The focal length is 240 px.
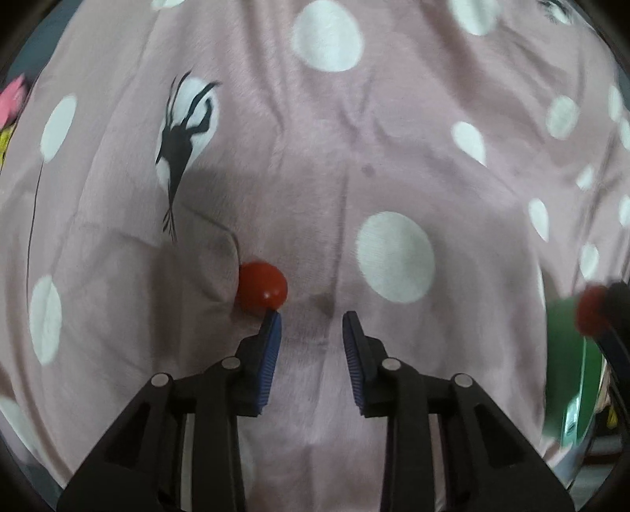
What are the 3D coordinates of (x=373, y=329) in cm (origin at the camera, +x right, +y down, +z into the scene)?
(3.7, 4.6, 14.7)

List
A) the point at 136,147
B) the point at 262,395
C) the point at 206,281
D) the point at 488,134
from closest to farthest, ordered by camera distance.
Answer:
the point at 262,395 → the point at 206,281 → the point at 136,147 → the point at 488,134

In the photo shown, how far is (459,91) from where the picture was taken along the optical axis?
0.180m

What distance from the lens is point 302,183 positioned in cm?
16.8

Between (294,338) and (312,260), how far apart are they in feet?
0.165

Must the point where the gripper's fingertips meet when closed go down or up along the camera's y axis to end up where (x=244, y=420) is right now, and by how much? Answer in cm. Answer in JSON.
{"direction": "down", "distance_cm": 5.4}

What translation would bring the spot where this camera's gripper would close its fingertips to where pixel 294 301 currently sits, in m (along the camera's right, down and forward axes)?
(-0.012, -0.009, 0.011)

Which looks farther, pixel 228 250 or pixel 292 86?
pixel 292 86

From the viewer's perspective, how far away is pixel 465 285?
176 mm

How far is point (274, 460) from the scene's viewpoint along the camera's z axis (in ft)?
0.324

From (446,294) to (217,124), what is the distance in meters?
0.194

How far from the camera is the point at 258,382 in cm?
7.2

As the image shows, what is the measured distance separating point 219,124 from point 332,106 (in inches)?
3.78

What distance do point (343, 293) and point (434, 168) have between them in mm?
143

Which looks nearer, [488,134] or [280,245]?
[280,245]

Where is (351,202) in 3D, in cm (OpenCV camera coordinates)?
(2.7, -4.1, 17.6)

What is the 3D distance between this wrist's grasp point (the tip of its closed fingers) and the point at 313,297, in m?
0.018

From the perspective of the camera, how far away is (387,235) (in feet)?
0.573

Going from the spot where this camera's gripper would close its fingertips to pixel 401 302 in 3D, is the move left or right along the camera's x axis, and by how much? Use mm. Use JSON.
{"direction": "right", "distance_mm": 60}

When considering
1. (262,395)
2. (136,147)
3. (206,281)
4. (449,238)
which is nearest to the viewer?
(262,395)

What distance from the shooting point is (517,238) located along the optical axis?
186 mm

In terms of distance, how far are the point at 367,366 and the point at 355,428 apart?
7.9cm

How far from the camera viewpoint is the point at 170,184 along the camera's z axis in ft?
0.366

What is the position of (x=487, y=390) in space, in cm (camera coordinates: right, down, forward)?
(14.5, 11.2, 14.2)

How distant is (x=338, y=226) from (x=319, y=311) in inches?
2.37

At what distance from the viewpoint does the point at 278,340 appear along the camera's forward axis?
0.111 metres

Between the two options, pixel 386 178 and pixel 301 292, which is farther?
pixel 386 178
